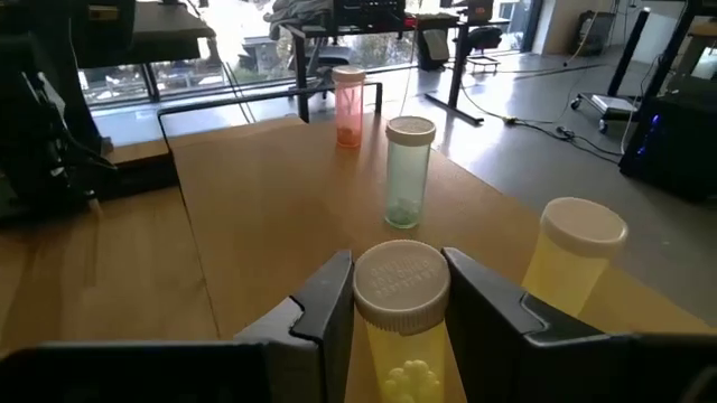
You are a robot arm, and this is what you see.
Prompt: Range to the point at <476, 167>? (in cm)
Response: 237.0

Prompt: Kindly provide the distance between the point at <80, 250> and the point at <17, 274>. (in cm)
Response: 5.5

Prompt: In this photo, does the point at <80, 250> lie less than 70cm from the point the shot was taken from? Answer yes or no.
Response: yes

